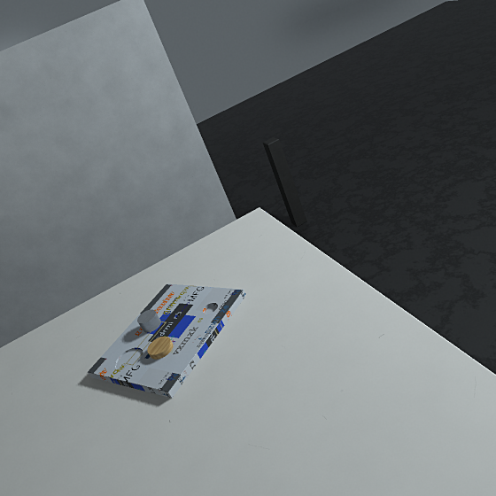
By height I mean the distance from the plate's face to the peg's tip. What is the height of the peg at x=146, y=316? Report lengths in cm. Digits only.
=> 1.8
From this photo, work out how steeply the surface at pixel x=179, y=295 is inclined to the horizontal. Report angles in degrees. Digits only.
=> 0
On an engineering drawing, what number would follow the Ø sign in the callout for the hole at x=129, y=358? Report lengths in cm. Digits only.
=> 4.3
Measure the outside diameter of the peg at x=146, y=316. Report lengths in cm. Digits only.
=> 2.9
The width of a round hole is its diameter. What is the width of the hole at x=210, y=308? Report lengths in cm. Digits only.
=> 2.4
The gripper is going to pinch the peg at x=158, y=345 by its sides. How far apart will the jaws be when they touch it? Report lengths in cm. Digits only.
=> 3.4
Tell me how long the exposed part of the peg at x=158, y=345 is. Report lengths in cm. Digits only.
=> 0.9
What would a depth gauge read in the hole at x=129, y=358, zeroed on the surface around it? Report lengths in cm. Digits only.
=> 0.3
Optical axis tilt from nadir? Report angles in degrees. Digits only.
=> 61
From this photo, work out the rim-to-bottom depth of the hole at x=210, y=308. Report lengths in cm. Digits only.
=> 0.6
